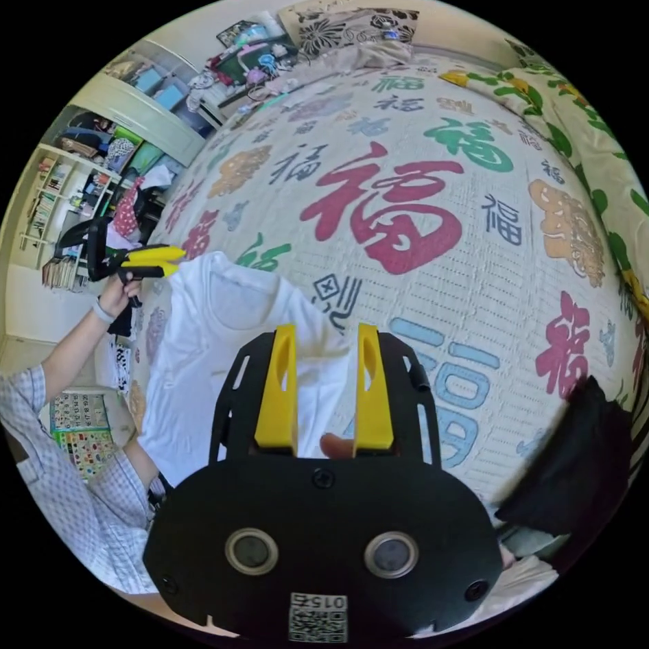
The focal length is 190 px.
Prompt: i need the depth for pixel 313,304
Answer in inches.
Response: 7.8 in

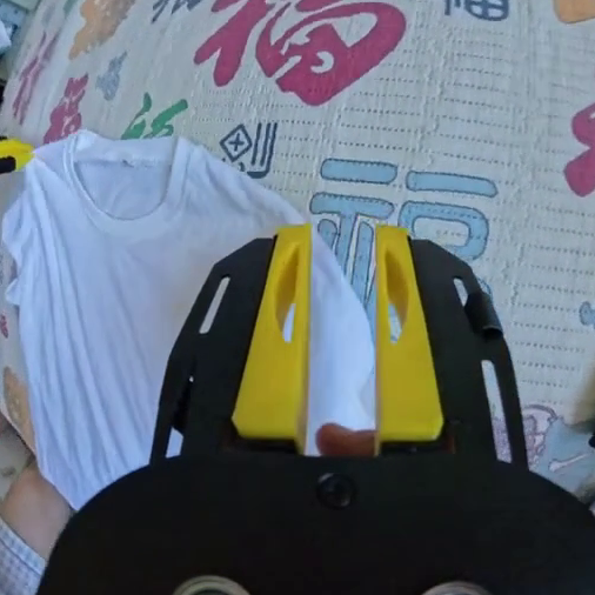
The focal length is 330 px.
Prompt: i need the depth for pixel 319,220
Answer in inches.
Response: 8.3 in

